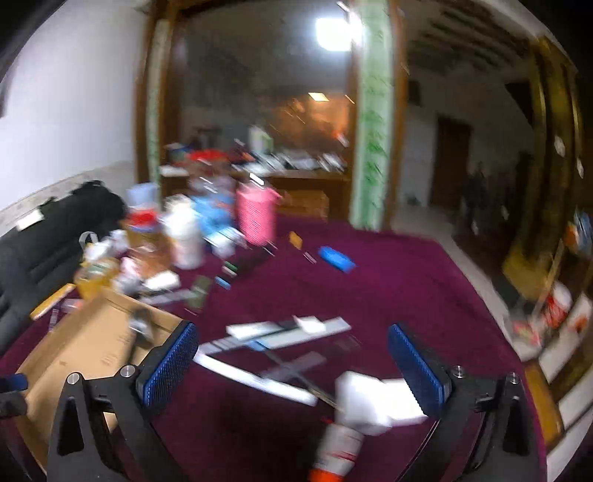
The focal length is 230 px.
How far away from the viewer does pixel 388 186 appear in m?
1.20

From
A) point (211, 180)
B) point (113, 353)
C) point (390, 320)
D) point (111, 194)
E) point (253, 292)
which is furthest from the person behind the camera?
point (111, 194)

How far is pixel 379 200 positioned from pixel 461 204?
3.96 m

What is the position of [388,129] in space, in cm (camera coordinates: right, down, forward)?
(55.0, -72.9, 108.4)

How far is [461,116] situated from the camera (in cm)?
298.7

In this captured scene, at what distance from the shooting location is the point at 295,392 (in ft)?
0.68

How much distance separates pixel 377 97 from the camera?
3.293 feet

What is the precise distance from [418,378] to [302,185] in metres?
1.19

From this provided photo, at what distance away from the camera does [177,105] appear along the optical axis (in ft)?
3.88

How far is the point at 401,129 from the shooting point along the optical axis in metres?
0.97

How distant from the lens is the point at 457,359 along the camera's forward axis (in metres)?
0.24

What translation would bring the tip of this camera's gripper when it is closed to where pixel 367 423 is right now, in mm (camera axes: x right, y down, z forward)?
(66, 116, 28)

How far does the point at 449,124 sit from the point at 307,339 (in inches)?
199.01

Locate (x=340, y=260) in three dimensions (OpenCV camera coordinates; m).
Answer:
(0.098, 0.009, 0.464)

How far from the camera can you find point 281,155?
1.22m

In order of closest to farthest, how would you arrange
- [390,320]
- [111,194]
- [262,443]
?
[262,443] < [390,320] < [111,194]

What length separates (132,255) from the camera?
13.58 inches

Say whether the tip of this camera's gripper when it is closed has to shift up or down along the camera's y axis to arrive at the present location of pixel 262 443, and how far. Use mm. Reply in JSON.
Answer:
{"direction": "down", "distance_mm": 142}

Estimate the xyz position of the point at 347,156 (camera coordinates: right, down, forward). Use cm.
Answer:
(28.8, -52.6, 110.6)

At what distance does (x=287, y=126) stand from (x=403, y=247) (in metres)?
1.03

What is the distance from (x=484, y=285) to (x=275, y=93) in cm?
242.4

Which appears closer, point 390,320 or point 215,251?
point 390,320

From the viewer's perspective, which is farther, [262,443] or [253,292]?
[253,292]

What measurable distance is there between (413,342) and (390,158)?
1.30 metres

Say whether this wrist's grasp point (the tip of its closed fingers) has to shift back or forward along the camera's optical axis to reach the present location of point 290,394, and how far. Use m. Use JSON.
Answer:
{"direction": "forward", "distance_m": 0.079}

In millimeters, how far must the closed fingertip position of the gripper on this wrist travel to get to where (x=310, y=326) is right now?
194

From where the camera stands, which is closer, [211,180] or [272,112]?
[211,180]
